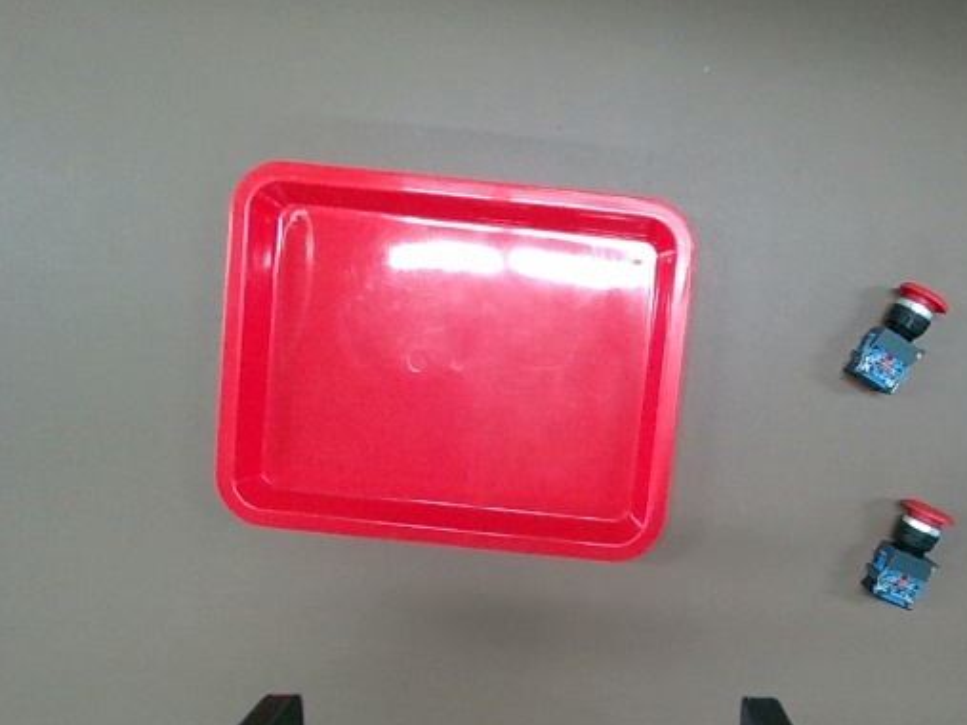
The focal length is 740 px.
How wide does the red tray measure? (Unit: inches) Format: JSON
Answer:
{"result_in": 12.9}
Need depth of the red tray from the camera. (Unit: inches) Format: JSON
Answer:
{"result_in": 21.9}
